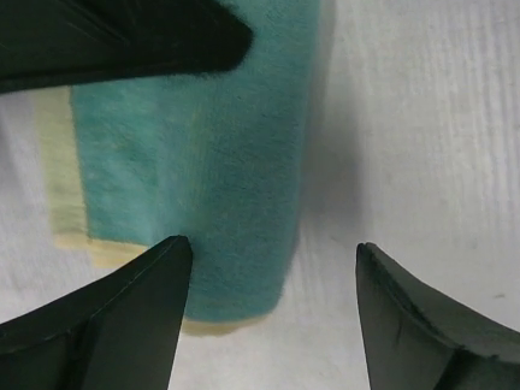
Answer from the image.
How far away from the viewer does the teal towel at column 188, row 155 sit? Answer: The camera is separated from the teal towel by 159 millimetres.
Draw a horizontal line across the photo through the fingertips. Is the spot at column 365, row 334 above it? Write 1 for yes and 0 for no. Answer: 0.
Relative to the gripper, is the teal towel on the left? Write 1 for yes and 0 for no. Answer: 1
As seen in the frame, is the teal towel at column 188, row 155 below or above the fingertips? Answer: The teal towel at column 188, row 155 appears above the fingertips in the frame.
